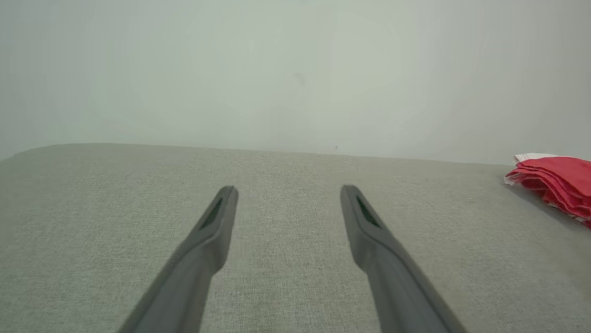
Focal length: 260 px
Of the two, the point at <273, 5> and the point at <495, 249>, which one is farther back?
the point at <273, 5>
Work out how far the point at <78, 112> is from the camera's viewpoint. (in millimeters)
507 mm
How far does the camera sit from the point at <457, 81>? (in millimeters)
643 mm
